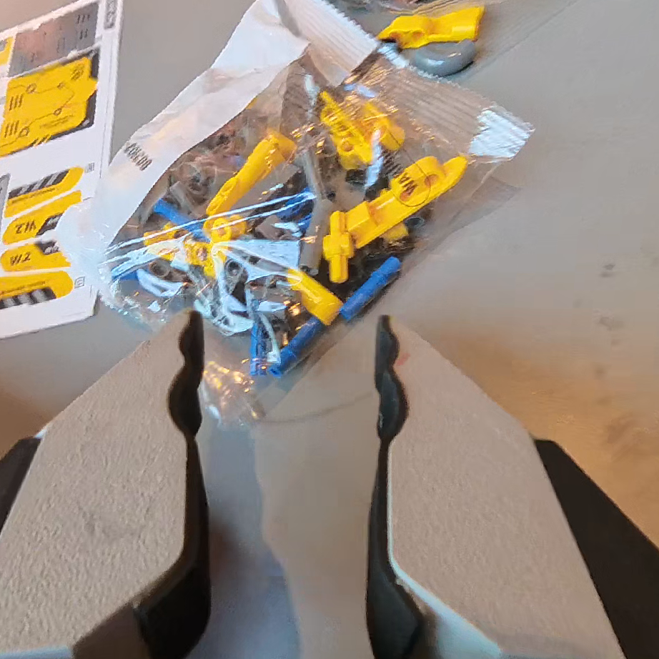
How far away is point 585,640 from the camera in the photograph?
0.064 metres

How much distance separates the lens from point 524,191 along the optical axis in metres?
0.189

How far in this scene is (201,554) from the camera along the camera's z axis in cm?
7.6

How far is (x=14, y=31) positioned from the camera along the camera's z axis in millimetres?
312

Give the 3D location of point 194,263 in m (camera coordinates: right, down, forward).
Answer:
(-0.046, -0.021, 0.189)

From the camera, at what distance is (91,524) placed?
0.074 meters

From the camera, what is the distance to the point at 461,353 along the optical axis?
172 mm

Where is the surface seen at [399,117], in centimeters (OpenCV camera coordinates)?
(2.2, -7.0, 20.1)

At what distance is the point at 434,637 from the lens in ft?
0.215

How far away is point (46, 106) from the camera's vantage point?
0.276 m

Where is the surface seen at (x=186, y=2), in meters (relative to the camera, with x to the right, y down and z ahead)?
(-0.069, -0.151, 0.279)

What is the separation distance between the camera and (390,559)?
2.83 inches
